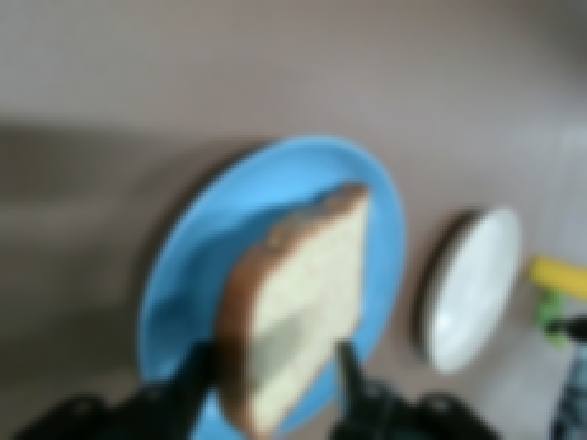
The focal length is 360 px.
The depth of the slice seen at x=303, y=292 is 17.6 cm.
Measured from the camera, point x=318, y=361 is 20.5 cm away.
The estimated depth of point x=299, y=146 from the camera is 19.1 cm.
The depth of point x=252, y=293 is 15.0 cm.
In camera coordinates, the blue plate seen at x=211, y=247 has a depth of 18.9 cm.
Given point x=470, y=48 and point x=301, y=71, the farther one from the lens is point x=470, y=48.
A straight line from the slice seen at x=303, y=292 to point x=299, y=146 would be 7.8 cm long.
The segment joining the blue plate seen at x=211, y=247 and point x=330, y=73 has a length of 13.0 cm.
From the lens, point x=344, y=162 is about 22.0 cm away.
